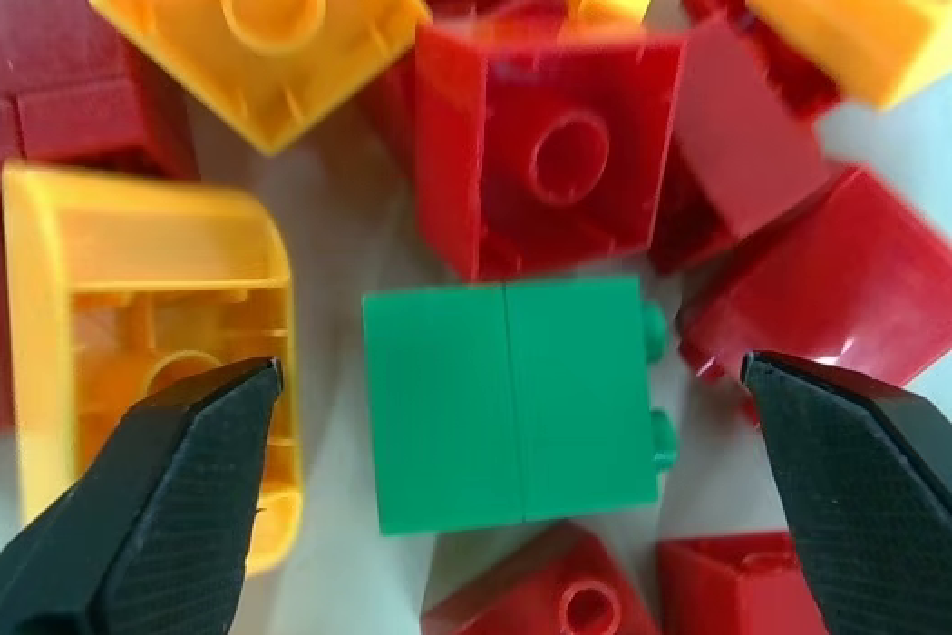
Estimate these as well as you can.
[INFO] depth at the green block seen at (510, 390): 10.4 centimeters
[INFO] the green block seen at (510, 390) width: 4.0 centimeters
